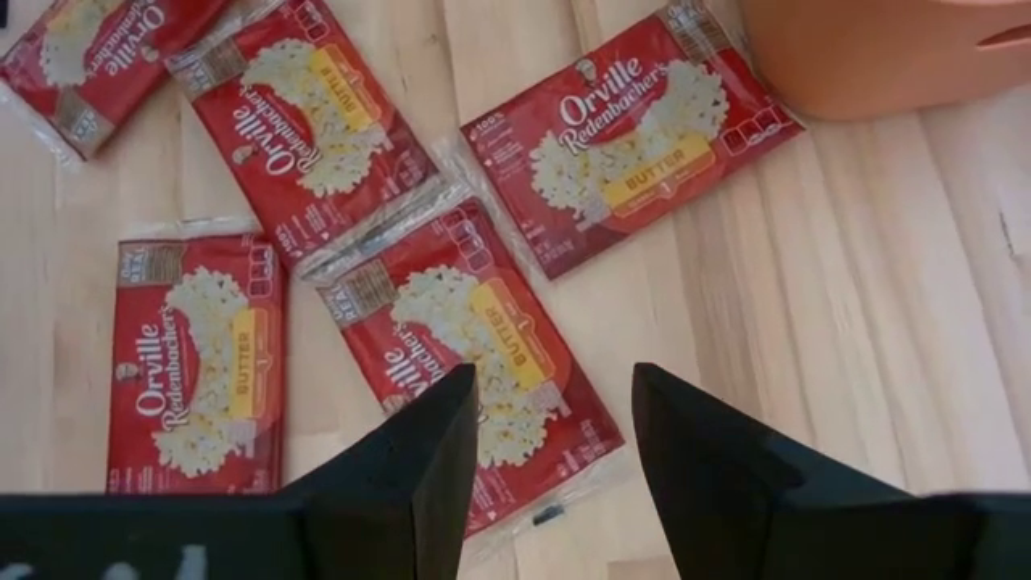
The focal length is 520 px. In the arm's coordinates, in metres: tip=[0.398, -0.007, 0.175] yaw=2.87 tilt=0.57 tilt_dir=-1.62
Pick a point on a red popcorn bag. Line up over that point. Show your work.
Red popcorn bag: pixel (198, 361)
Spot straight below the gripper: (578, 391)
Gap right in the image: about -0.214 m
Gap up in the image: about 0.015 m
Image right, in the arm's axes = (cos(yaw), sin(yaw)) = (cos(2.87), sin(2.87)) = (-0.963, 0.268)
Image up, in the arm's axes = (-sin(yaw), cos(yaw)) = (-0.268, -0.963)
Move = gap right * image right + gap up * image up = -0.214 * (-0.963, 0.268) + 0.015 * (-0.268, -0.963) = (0.202, -0.072) m
Target = tip + move = (0.398, -0.007) + (0.202, -0.072) = (0.600, -0.079) m
Length of the move = sqrt(0.202^2 + (-0.072)^2) = 0.214 m
Lined up before moving (within 0.02 m)? 0.214 >= 0.02, so no
